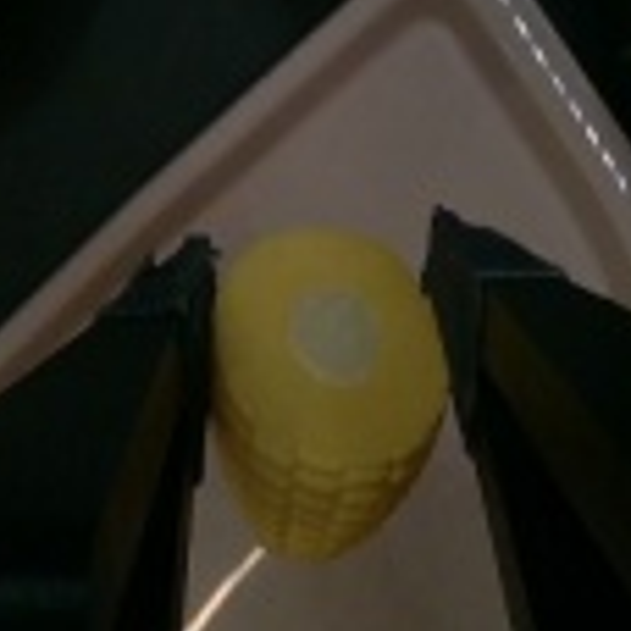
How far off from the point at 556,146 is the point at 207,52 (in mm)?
94

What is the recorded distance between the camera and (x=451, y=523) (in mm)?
240

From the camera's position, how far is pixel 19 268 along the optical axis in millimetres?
244

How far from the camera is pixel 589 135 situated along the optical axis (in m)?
0.219

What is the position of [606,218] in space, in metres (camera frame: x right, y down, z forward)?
(0.073, -0.019, 0.222)

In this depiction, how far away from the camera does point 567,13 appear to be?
224 millimetres

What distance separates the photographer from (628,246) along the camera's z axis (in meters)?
0.221

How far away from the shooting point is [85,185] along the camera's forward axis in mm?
240

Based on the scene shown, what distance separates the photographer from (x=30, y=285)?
0.245 meters

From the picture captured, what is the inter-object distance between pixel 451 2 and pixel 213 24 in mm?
64

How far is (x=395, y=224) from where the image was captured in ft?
0.767

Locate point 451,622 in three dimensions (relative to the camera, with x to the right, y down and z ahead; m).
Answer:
(0.036, 0.060, 0.241)

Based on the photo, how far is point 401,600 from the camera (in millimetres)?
242

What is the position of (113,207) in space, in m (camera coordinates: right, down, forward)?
(-0.056, -0.023, 0.240)

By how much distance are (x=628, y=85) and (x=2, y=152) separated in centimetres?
17.0
